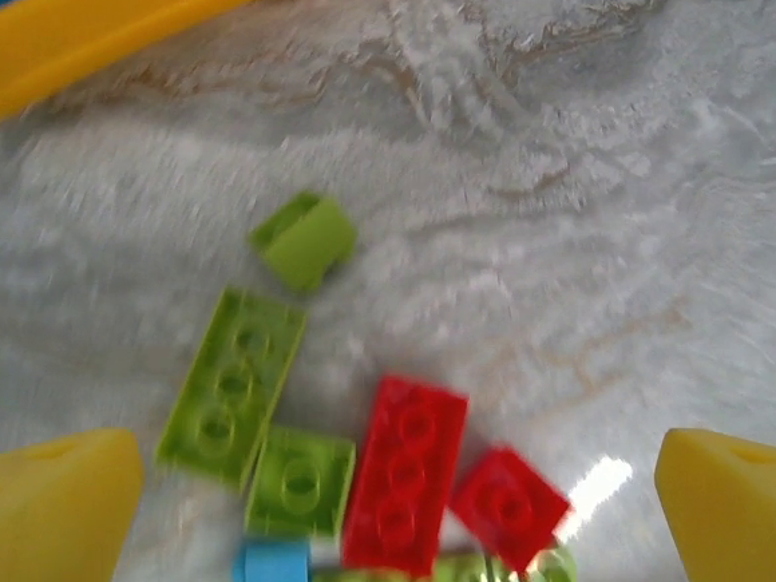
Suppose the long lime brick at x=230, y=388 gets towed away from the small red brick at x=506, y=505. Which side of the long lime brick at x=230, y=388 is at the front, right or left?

Left

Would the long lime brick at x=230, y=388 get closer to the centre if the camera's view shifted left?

Yes

